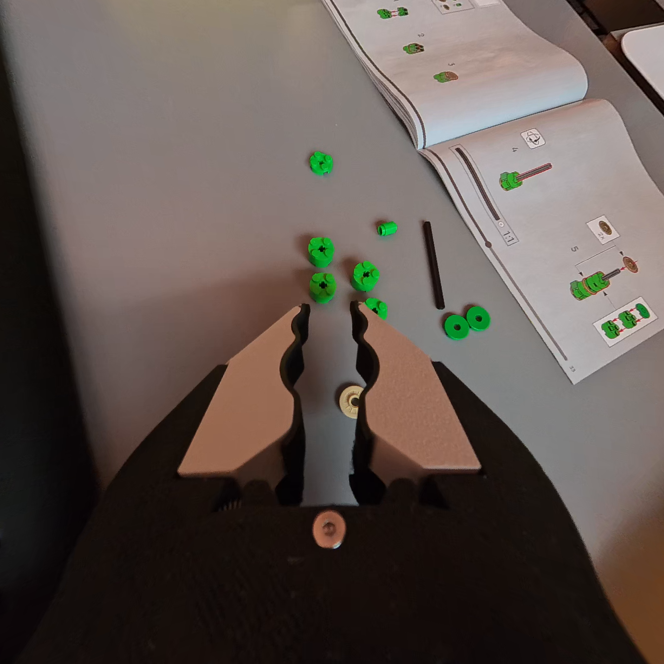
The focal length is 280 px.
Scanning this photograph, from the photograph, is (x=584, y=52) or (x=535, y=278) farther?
(x=584, y=52)

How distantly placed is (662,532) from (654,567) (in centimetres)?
1.9

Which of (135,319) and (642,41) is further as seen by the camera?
(642,41)

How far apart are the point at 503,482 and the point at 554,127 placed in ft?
0.960

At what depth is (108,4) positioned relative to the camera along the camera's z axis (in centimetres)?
21.9

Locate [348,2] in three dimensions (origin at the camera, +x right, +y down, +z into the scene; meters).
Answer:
(0.015, -0.292, 0.250)

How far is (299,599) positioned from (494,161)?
271 millimetres

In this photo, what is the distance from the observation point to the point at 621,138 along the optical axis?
232mm

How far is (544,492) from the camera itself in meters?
0.059

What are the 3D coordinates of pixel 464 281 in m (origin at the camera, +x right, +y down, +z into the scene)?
(0.089, -0.034, 0.188)

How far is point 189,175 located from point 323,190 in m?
0.088

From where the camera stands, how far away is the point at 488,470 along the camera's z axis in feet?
0.207

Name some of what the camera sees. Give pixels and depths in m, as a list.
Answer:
- grey table (179, 141): 0.193 m
- tan round plate (349, 401): 0.156 m
- black axle (433, 265): 0.185 m
- open instruction booklet (508, 86): 0.227 m

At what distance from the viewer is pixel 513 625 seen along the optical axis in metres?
0.040

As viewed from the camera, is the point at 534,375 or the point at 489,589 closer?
the point at 489,589

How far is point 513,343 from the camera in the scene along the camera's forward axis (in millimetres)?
180

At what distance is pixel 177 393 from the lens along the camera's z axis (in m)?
0.151

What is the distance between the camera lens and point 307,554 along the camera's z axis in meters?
0.047
